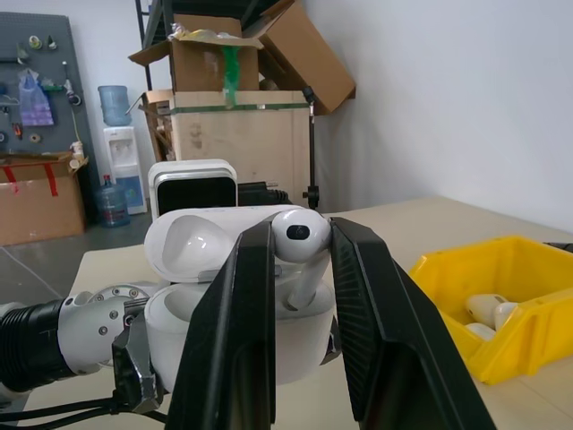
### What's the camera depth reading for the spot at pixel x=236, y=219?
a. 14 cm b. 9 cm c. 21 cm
a

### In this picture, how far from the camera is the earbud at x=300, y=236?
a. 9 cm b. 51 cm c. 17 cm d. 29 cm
a

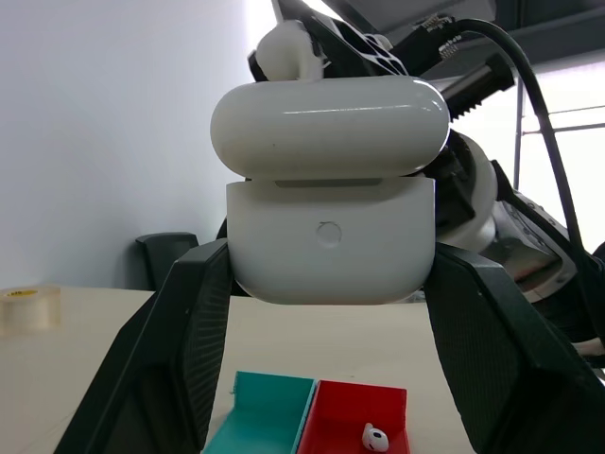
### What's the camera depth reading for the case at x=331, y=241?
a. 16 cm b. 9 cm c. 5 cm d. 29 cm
b

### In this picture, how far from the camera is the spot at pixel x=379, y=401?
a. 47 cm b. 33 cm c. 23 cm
b

